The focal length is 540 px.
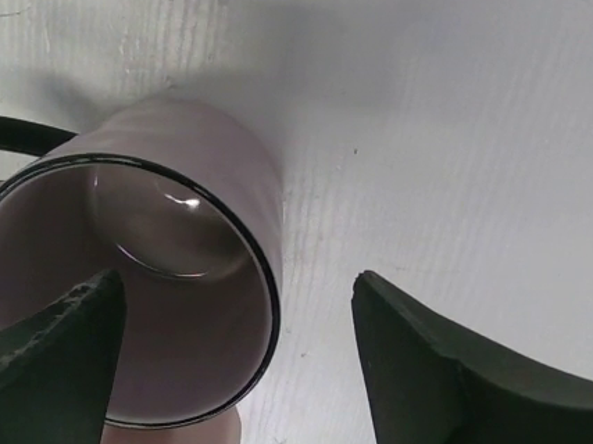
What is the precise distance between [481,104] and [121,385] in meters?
0.162

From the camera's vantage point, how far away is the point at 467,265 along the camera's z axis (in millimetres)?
235

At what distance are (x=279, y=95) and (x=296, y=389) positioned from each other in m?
0.143

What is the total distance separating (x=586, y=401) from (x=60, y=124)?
20.5 centimetres

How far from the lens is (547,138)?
212 mm

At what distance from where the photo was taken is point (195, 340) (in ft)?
0.628

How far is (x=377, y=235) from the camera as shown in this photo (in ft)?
0.754

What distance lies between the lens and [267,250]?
0.142m

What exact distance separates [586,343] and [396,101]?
140mm

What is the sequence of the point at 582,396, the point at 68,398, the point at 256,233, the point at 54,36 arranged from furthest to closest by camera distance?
the point at 54,36
the point at 256,233
the point at 68,398
the point at 582,396

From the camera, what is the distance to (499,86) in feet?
0.670

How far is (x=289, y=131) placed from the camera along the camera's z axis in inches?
8.35

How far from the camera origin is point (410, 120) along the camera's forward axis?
21.0 cm

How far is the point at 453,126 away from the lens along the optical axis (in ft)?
0.690

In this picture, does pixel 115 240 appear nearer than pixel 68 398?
No

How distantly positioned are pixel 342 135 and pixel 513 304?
0.107 metres

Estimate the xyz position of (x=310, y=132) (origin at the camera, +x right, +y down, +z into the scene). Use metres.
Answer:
(0.005, -0.035, 0.212)

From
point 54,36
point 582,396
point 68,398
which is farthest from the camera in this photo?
point 54,36

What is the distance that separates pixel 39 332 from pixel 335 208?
148mm

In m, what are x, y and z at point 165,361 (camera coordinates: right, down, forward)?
(-0.045, 0.048, 0.183)

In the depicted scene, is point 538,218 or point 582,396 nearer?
point 582,396

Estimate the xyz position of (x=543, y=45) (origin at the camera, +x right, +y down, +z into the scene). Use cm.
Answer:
(8.7, -6.3, 19.8)

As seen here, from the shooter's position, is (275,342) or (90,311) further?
(275,342)
